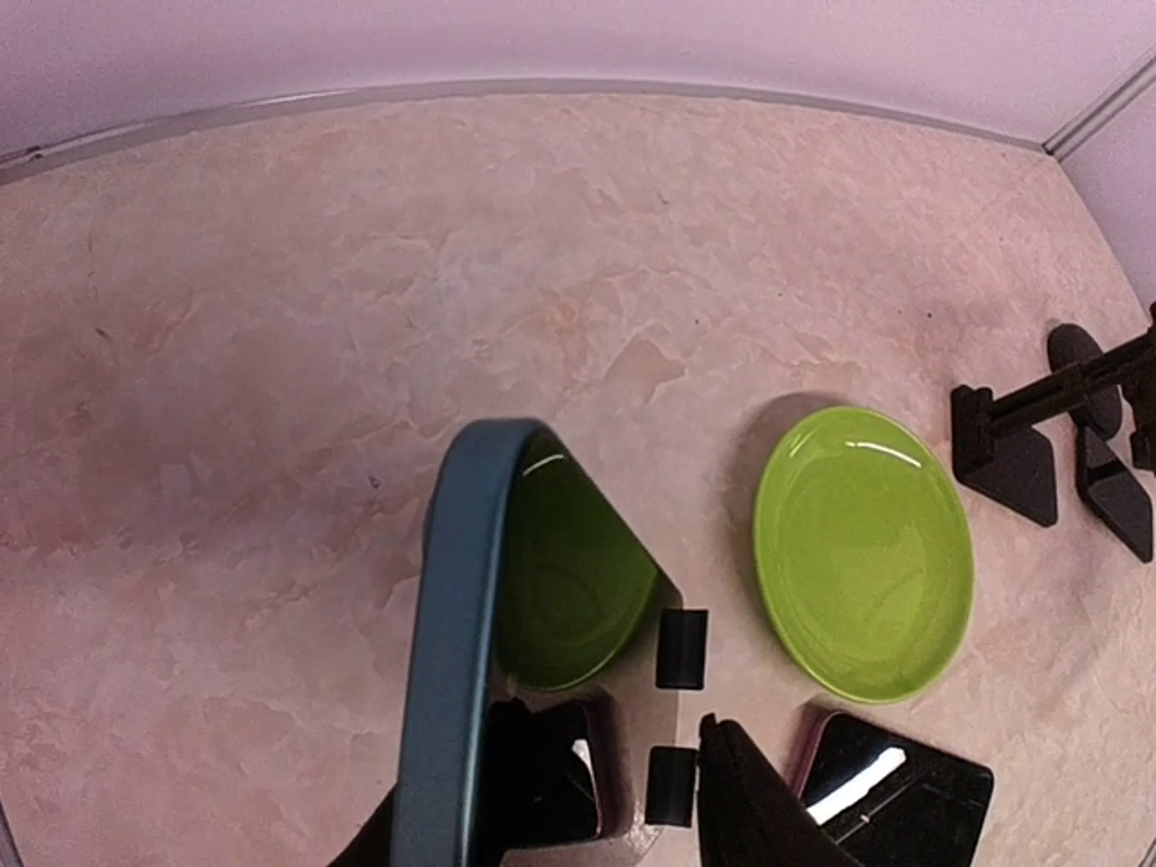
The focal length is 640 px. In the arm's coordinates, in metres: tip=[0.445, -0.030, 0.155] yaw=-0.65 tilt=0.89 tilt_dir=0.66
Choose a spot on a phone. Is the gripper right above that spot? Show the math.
Phone: pixel (900, 802)
Spot straight below the gripper: (472, 715)
Error right in the image ≈ 0.205 m
Error up in the image ≈ -0.064 m
Image right, in the arm's axes = (cos(yaw), sin(yaw)) = (cos(-0.65), sin(-0.65)) = (0.796, -0.605)
Image up, in the arm's axes = (-sin(yaw), cos(yaw)) = (0.605, 0.796)
Move = error right × image right + error up × image up = 0.205 × (0.796, -0.605) + (-0.064) × (0.605, 0.796) = (0.124, -0.175) m
Target = tip + move = (0.445, -0.030) + (0.124, -0.175) = (0.569, -0.205) m
Length of the move = √(0.124² + (-0.175)²) = 0.214 m
Lined up (within 0.02 m)? 0.214 ≥ 0.02, so no
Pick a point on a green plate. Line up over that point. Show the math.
Green plate: pixel (860, 524)
Spot straight below the gripper: (472, 715)
Error right in the image ≈ 0.191 m
Error up in the image ≈ 0.081 m
Image right, in the arm's axes = (cos(yaw), sin(yaw)) = (cos(-0.65), sin(-0.65)) = (0.796, -0.605)
Image up, in the arm's axes = (-sin(yaw), cos(yaw)) = (0.605, 0.796)
Move = error right × image right + error up × image up = 0.191 × (0.796, -0.605) + 0.081 × (0.605, 0.796) = (0.201, -0.051) m
Target = tip + move = (0.445, -0.030) + (0.201, -0.051) = (0.646, -0.081) m
Length of the move = √(0.201² + (-0.051)²) = 0.207 m
Lined up already (within 0.02 m)? 0.207 ≥ 0.02, so no
